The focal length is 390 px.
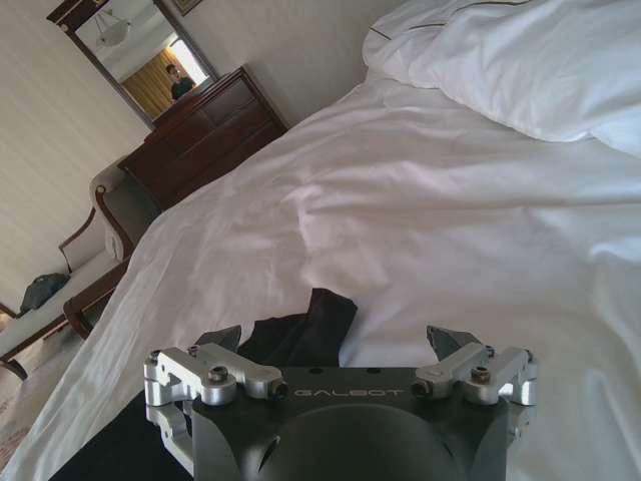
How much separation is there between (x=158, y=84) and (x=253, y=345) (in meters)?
3.101

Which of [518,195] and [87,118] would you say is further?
[87,118]

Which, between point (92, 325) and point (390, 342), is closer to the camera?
point (390, 342)

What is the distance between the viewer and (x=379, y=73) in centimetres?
117.8

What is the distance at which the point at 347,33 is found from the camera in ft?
9.969

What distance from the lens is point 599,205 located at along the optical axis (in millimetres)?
349

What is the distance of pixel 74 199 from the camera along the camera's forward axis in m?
3.401

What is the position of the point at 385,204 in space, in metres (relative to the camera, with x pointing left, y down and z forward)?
(-0.100, -0.056, 0.565)

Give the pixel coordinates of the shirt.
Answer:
(305, 327)

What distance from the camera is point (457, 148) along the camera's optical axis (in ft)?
1.881

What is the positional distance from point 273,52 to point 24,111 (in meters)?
2.009

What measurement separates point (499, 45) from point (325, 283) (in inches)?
15.62

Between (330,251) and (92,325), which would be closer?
(330,251)

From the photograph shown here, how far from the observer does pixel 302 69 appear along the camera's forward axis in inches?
122.95

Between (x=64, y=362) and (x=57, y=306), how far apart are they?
0.441 m

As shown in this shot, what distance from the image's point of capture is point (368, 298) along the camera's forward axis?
0.443m

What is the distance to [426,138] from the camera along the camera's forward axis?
2.150 feet

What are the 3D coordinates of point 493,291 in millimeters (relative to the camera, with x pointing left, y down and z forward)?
(-165, 44, 362)
